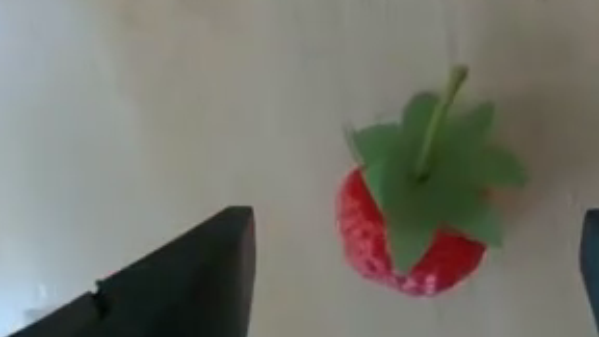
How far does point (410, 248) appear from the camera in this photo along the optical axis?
5.56 inches

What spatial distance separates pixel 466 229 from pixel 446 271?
0.010m

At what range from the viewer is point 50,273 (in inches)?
7.80

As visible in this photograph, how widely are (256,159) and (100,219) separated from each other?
0.049 meters

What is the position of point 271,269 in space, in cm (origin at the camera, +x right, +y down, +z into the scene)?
(-0.7, 2.6, 17.7)

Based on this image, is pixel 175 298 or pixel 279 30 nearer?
pixel 175 298

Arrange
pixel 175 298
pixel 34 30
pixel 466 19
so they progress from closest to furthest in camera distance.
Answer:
1. pixel 175 298
2. pixel 466 19
3. pixel 34 30

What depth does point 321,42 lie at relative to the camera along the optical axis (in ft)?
0.509

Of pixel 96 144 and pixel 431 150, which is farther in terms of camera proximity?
pixel 96 144

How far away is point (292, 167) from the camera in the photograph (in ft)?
0.547

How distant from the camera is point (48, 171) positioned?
0.618ft

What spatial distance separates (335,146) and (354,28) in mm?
29

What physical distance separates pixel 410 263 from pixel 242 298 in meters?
0.053

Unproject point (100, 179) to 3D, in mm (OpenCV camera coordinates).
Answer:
(-52, 3, 184)

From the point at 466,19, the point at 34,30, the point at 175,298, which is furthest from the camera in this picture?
the point at 34,30

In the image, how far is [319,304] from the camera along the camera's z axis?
0.576ft

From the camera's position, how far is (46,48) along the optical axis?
0.582ft

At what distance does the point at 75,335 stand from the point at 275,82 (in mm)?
102

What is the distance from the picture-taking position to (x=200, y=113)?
17.0cm

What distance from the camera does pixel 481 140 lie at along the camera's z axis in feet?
0.490

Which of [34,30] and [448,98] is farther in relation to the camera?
[34,30]

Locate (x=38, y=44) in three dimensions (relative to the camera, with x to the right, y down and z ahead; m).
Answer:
(-0.067, -0.032, 0.178)

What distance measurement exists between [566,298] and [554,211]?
2.2cm
